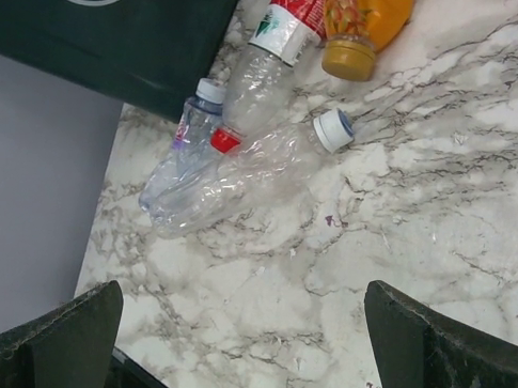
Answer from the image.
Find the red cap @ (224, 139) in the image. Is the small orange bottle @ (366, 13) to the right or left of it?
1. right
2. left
1
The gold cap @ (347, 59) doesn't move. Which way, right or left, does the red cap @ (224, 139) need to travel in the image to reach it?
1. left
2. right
2
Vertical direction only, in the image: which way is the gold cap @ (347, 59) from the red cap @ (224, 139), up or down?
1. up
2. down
1
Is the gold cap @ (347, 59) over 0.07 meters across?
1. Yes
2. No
2
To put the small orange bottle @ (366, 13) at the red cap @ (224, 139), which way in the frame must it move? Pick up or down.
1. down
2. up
1
